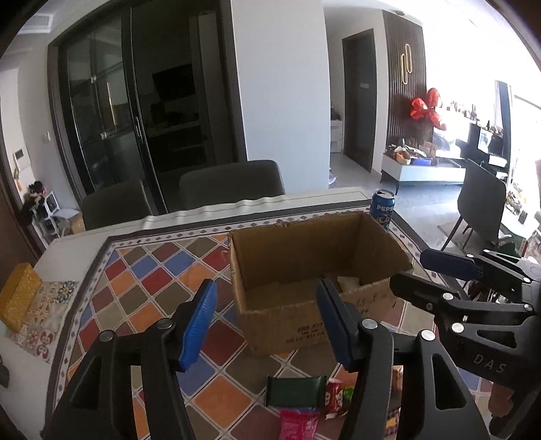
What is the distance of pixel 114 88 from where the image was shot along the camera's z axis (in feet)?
3.293

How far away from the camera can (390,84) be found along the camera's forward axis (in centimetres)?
177.8

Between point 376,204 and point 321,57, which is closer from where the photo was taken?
point 376,204

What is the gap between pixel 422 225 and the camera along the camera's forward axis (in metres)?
1.681

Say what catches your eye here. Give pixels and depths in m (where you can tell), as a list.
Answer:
- yellow box (16, 296)
- pale packet (350, 282): 0.369 m

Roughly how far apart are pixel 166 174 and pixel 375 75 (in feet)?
11.229

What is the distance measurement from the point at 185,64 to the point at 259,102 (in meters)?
2.331

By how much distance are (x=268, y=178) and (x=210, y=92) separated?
1.018 meters

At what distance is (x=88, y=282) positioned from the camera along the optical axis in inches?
16.49

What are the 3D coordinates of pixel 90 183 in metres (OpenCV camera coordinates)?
(-1.561, -0.345, 1.320)

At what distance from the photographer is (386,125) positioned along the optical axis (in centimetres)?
210.0

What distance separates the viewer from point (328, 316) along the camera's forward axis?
91mm

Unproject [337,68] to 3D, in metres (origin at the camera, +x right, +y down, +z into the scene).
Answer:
(1.145, -2.579, 2.772)

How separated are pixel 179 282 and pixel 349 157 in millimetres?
3571

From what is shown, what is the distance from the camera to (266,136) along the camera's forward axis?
4.352 feet

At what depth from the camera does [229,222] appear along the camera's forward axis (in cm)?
61.2

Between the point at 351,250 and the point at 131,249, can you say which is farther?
the point at 131,249

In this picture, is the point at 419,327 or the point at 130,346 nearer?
the point at 130,346
